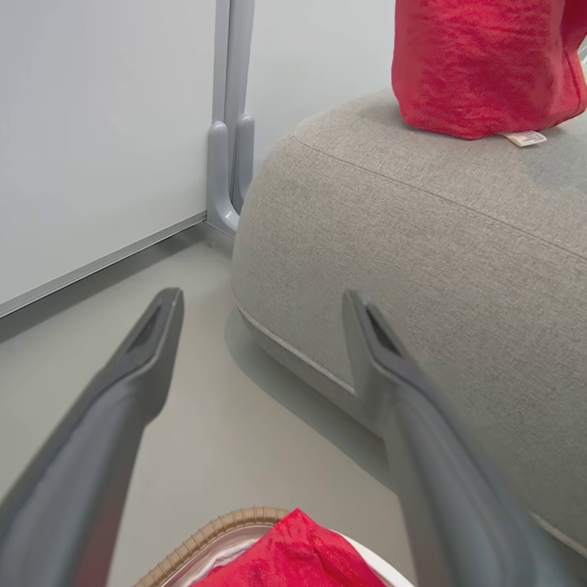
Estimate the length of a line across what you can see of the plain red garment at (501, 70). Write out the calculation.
Physical span ≈ 15.7 cm
Edge pixels: (391, 70), (582, 70)
Apparent span = 582 - 391 = 191 px
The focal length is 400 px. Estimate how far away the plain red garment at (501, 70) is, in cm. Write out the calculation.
Depth = focal length * physical span / apparent span = 400 * 15.7 / 191 = 32.9 cm
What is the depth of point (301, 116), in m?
0.823
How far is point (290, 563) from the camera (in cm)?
24.9
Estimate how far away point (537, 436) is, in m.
0.295
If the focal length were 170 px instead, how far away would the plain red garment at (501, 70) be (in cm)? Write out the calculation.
Depth = focal length * physical span / apparent span = 170 * 15.7 / 191 = 14.0 cm
